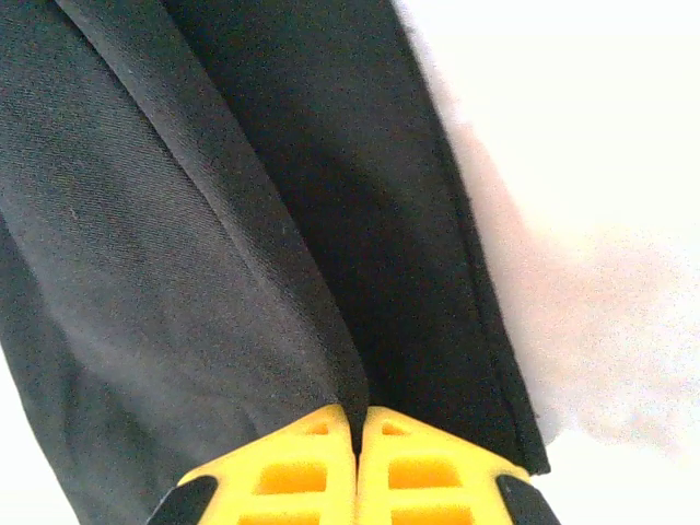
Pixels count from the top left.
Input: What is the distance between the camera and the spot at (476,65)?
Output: The spot at (476,65) sits about 9.9 cm away.
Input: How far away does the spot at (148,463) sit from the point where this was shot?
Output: The camera is 17.5 cm from the spot at (148,463).
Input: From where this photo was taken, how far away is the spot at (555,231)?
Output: 9.4 cm.
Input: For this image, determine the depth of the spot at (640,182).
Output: It's about 8.5 cm away.
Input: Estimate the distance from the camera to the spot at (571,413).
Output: It's 9.6 cm away.
